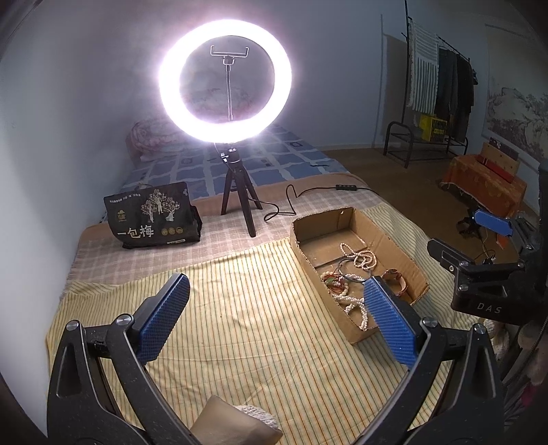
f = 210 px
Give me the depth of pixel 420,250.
Roughly 42 centimetres from the viewpoint.
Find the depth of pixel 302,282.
Looks like 38 centimetres.
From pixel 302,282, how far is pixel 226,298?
Straight line: 14 centimetres.
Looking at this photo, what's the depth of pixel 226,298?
36 centimetres.
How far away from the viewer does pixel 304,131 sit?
Roughly 182 centimetres from the viewpoint.
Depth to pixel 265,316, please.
Estimated at 32 centimetres.
